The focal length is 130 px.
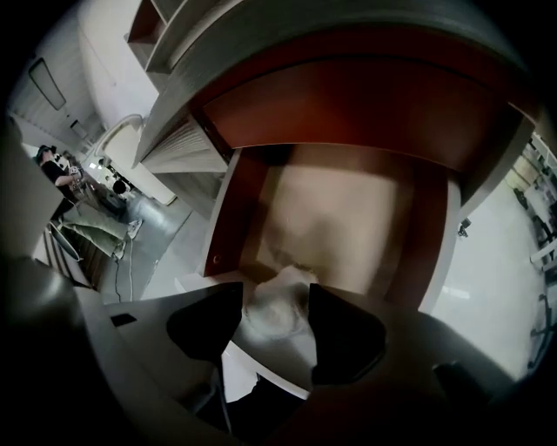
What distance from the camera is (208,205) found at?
0.759m

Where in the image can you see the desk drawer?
[232, 205]

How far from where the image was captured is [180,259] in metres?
0.730

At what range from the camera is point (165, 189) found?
88.0cm

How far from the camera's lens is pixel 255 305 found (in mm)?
98

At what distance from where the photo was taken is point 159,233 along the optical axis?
809 mm

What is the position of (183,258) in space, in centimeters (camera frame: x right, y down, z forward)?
(-64.6, 25.1, 74.6)

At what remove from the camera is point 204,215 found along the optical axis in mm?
779

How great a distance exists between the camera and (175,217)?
830 mm

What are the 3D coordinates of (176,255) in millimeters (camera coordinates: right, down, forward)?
(-673, 227, 710)

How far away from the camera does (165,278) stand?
0.644 m
